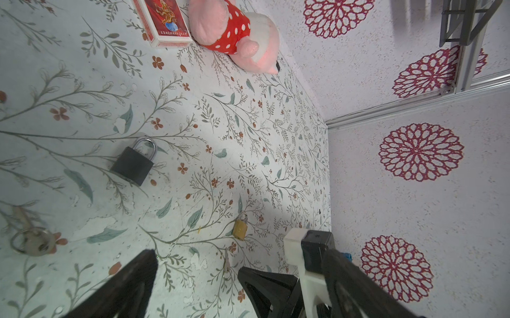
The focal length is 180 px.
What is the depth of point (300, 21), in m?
0.516
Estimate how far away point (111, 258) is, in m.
0.172
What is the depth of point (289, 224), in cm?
43.6
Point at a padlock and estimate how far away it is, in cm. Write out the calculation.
Position in the image: (131, 167)
Edge pixels: (124, 179), (149, 137)
Span in the image = √((149 - 124)² + (179 - 137)²) = 49 px
True span ≈ 5.1 cm
Distance = focal length · true span / span in the image = 180 · 5.1 / 49 = 18.7 cm
